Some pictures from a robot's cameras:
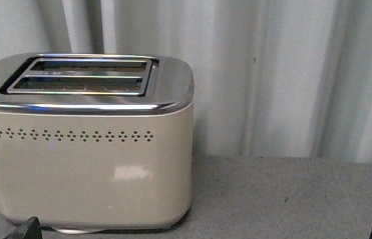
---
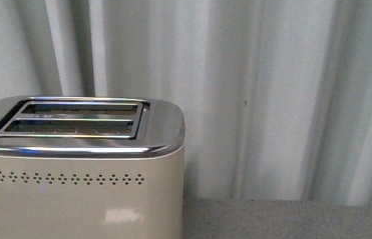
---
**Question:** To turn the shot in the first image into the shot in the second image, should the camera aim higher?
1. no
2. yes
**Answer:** 2.

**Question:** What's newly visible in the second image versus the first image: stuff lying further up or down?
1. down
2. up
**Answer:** 2.

